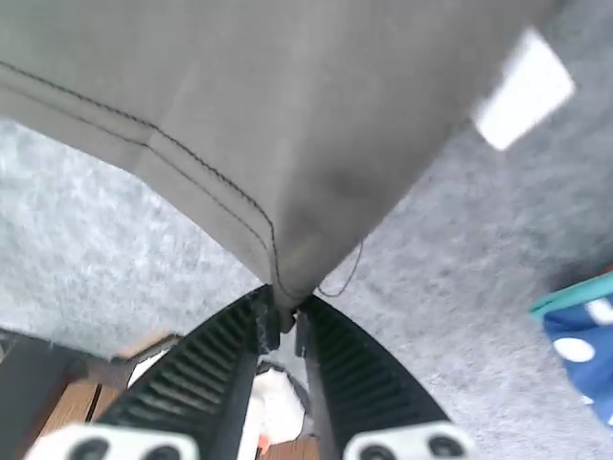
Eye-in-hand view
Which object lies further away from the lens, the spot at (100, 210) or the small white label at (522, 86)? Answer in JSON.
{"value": "spot at (100, 210)"}
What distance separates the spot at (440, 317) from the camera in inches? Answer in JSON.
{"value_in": 7.9}
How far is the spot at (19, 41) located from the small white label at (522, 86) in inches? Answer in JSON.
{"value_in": 6.0}
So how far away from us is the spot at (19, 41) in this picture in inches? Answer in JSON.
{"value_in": 5.3}
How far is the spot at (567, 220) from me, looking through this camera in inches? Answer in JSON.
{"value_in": 6.0}
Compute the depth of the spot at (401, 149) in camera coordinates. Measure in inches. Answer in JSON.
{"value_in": 5.4}
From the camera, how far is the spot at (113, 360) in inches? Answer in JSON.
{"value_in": 11.0}
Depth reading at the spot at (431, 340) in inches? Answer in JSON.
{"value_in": 8.4}
